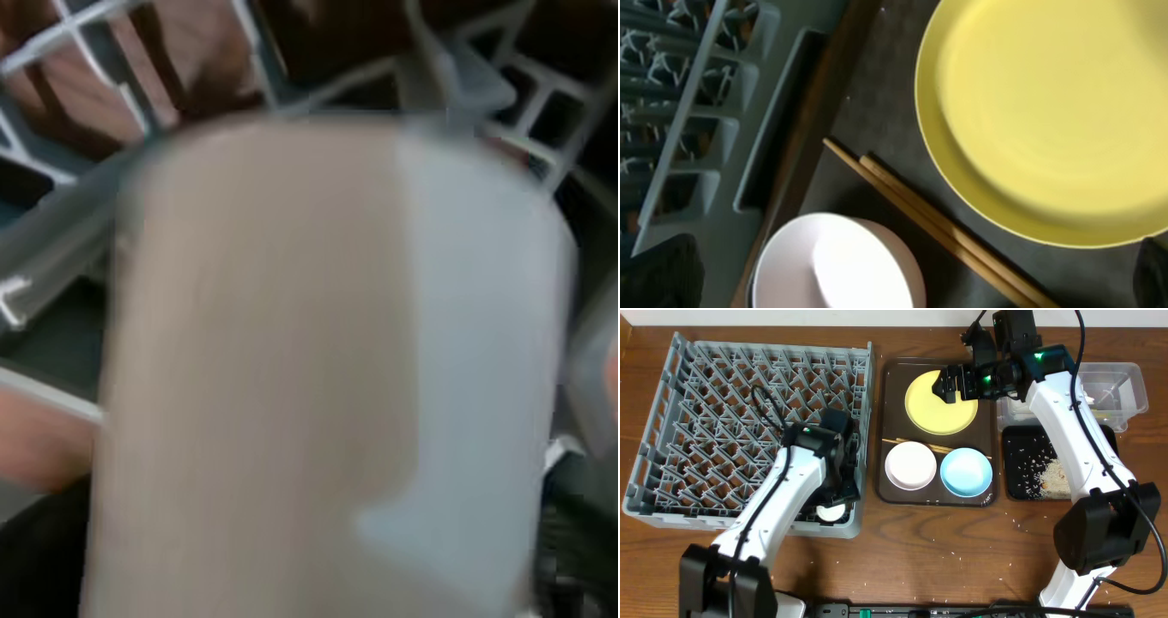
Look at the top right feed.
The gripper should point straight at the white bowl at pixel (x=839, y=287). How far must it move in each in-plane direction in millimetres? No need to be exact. The offset is 55mm to the left and 175mm down.
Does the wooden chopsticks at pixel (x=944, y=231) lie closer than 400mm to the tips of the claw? Yes.
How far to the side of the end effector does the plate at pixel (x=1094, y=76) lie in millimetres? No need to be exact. It's 106mm to the right.
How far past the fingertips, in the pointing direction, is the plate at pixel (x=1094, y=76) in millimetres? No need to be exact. Around 173mm forward.
